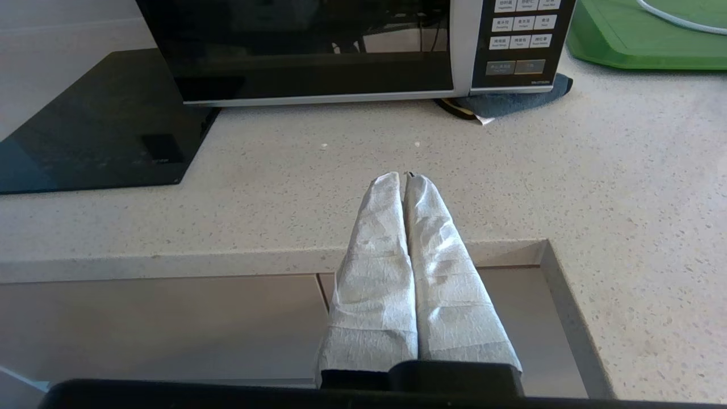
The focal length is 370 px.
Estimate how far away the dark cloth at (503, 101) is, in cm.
48.9
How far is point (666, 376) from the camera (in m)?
0.240
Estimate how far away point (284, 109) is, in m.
0.455
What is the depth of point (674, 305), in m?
0.274
